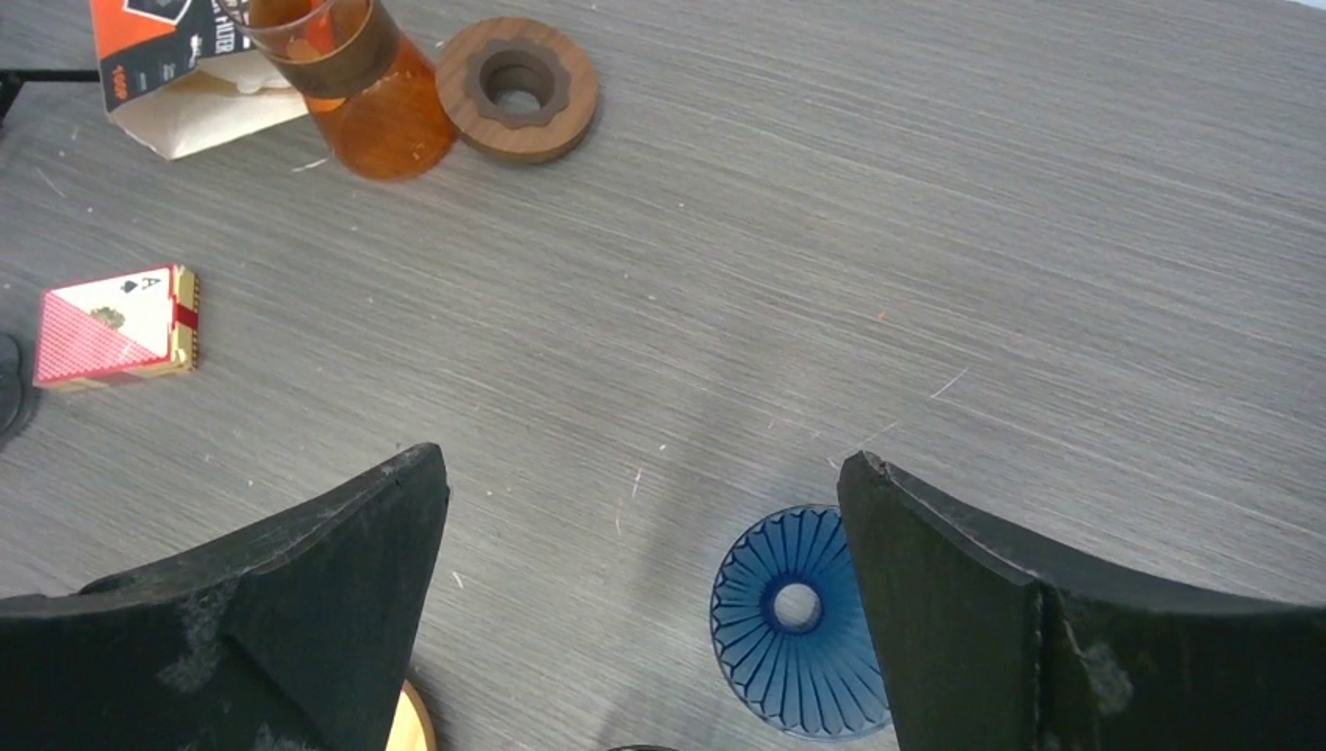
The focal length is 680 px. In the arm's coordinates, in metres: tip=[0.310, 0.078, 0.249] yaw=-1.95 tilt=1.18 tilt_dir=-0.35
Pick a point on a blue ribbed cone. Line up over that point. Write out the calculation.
Blue ribbed cone: pixel (802, 673)
Where the gripper would land: (682, 543)
Error right in the picture ≈ 0.056 m
Error up in the picture ≈ -0.063 m
Picture right, in the arm's axes = (cos(yaw), sin(yaw)) = (cos(-1.95), sin(-1.95)) = (-0.370, -0.929)
Picture up, in the arm's axes = (-sin(yaw), cos(yaw)) = (0.929, -0.370)
Move = error right × picture right + error up × picture up = 0.056 × (-0.370, -0.929) + (-0.063) × (0.929, -0.370) = (-0.079, -0.029) m
Goal = tip + move = (0.310, 0.078) + (-0.079, -0.029) = (0.231, 0.049) m
Length of the move = √((-0.079)² + (-0.029)²) = 0.084 m
Lined up before moving (within 0.02 m)? 0.084 ≥ 0.02, so no
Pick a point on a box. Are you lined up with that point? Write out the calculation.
Box: pixel (118, 335)
Where the gripper would land: (682, 543)
Error right in the picture ≈ -0.348 m
Error up in the picture ≈ 0.127 m
Picture right, in the arm's axes = (cos(yaw), sin(yaw)) = (cos(-1.95), sin(-1.95)) = (-0.370, -0.929)
Picture up, in the arm's axes = (-sin(yaw), cos(yaw)) = (0.929, -0.370)
Move = error right × picture right + error up × picture up = -0.348 × (-0.370, -0.929) + 0.127 × (0.929, -0.370) = (0.247, 0.276) m
Goal = tip + move = (0.310, 0.078) + (0.247, 0.276) = (0.557, 0.354) m
Length of the move = √(0.247² + 0.276²) = 0.370 m
Lined up (within 0.02 m)? 0.370 ≥ 0.02, so no
